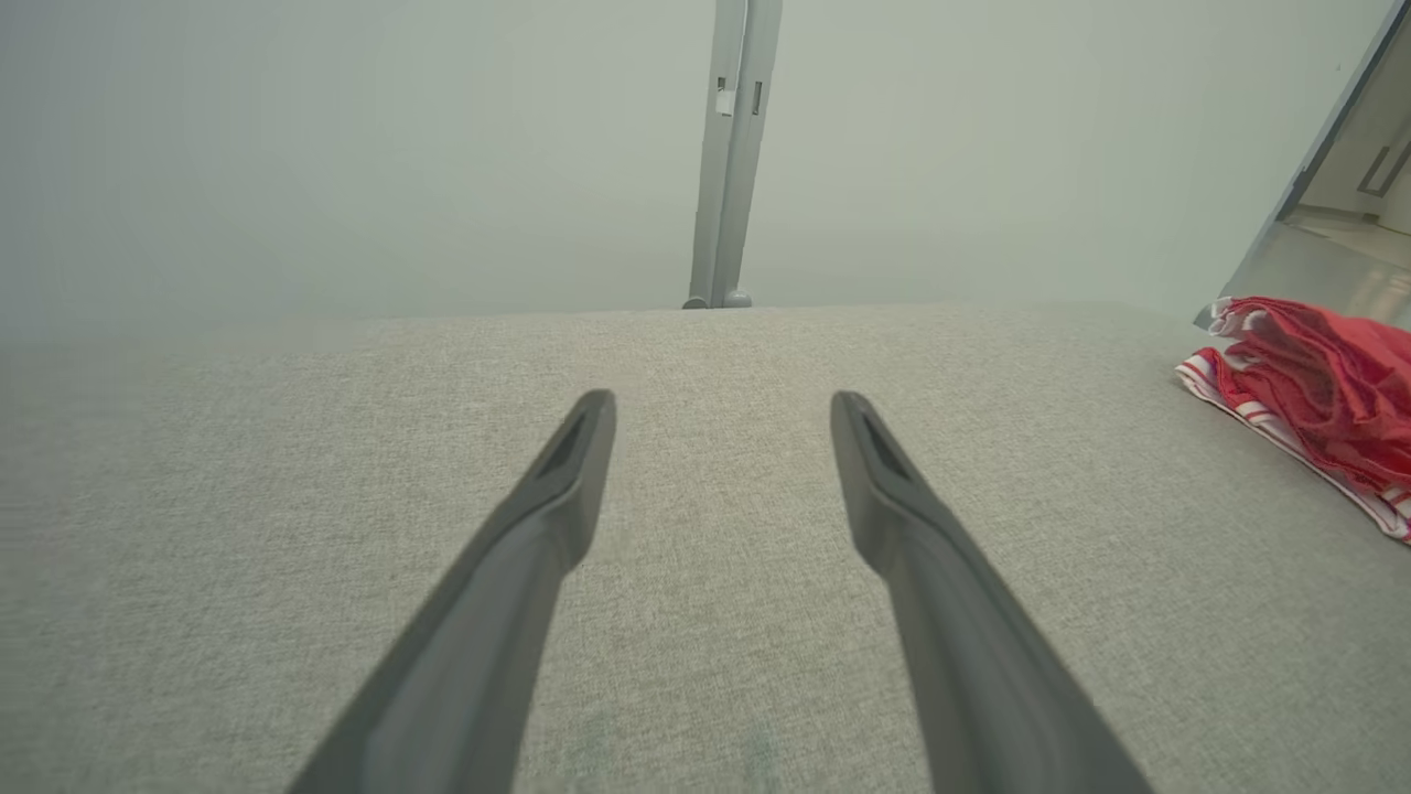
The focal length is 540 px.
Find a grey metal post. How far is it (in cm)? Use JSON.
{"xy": [729, 153], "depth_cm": 63.0}
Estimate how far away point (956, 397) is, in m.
0.318
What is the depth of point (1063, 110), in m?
0.696
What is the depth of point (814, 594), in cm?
19.6
